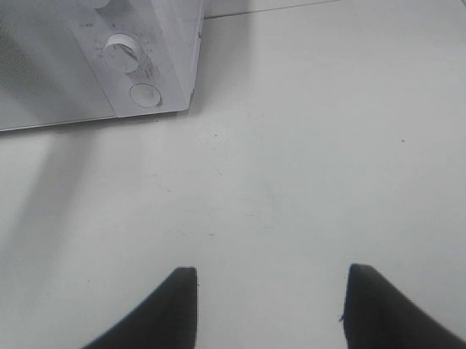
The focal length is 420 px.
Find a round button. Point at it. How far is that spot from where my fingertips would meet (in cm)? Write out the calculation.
Where the fingertips would meet: pixel (271, 296), depth: about 12.0 cm
Round button: pixel (145, 94), depth: about 50.7 cm
Ahead = object depth - fingertip depth = 50.7 - 12.0 = 38.7 cm
Right of the fingertips: about -15.0 cm
Down from the fingertips: about -14.2 cm
Total distance = sqrt(ahead^2 + right^2 + down^2) = sqrt(38.7^2 + (-15.0)^2 + (-14.2)^2) = 43.9 cm
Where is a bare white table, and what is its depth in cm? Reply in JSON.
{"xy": [355, 127], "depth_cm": 49.8}
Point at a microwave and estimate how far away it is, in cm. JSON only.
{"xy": [77, 68], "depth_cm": 47.7}
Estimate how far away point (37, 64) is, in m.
0.473
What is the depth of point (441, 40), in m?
0.587
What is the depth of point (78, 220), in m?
0.456
